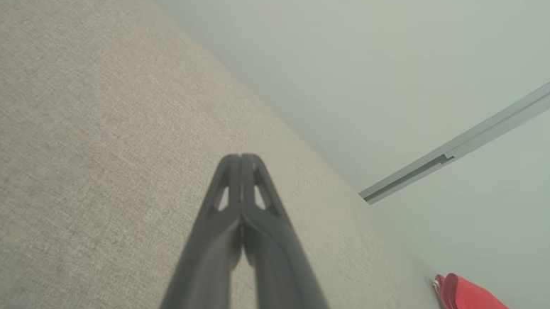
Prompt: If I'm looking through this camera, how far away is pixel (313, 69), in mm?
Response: approx. 789 mm

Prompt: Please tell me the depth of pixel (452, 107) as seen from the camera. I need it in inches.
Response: approx. 33.2 in

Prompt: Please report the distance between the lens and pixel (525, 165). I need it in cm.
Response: approx. 94.0 cm

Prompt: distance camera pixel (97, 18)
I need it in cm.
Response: approx. 28.7 cm

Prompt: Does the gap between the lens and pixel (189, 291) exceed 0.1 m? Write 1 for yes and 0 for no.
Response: 0

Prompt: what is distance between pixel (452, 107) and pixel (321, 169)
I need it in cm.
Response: approx. 49.9 cm

